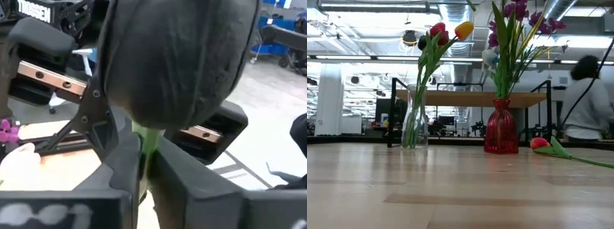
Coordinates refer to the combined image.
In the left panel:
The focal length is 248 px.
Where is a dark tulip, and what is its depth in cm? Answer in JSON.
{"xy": [183, 37], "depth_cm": 7.0}
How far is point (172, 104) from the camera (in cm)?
7.9
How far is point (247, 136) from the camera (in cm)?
274.3
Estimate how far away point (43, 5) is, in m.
0.35
